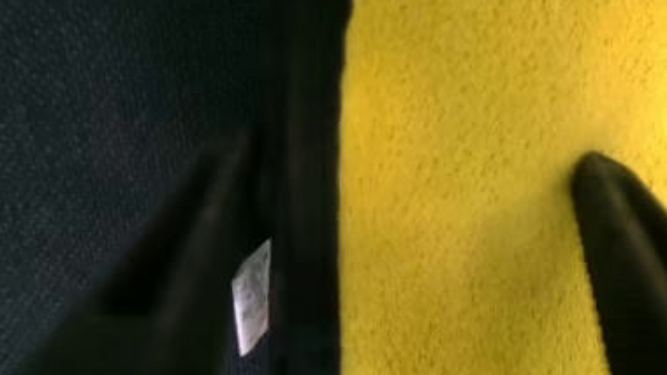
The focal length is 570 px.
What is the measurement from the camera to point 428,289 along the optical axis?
0.131m

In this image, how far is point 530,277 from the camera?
13.1 cm

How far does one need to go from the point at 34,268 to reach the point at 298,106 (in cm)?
6.8

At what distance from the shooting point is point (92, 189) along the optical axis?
0.122 m

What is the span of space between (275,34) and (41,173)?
56 mm

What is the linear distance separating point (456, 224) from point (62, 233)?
0.086m

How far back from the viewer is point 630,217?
0.350ft

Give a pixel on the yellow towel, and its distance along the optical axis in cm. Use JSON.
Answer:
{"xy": [516, 106], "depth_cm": 12.3}

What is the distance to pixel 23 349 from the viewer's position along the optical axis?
132mm

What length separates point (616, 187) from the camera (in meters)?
0.114

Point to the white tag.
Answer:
[252,296]

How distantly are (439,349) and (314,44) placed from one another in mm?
75

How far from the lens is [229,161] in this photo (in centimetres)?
11.4

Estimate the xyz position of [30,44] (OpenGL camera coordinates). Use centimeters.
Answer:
(-5.8, 2.7, -11.2)

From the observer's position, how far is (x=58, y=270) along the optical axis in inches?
4.99

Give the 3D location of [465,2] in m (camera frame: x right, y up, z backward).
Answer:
(0.027, 0.038, -0.117)
